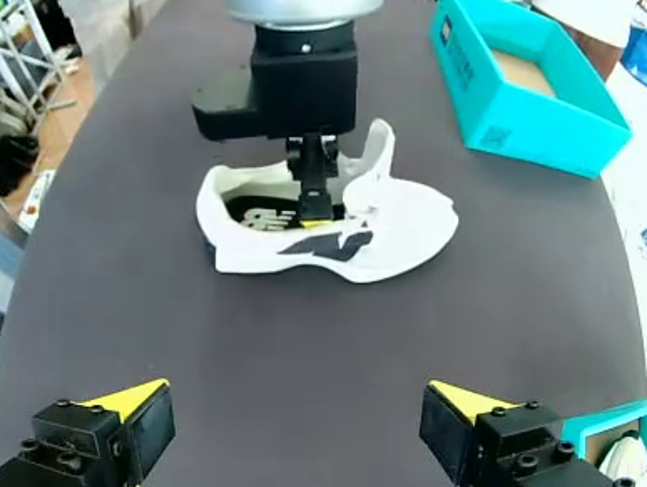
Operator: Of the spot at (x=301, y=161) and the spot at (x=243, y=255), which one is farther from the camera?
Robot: spot at (x=243, y=255)
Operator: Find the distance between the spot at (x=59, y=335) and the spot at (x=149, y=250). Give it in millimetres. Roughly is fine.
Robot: 163
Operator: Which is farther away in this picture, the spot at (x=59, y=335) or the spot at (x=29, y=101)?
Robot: spot at (x=29, y=101)
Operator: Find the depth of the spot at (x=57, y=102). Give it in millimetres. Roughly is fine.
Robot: 1536
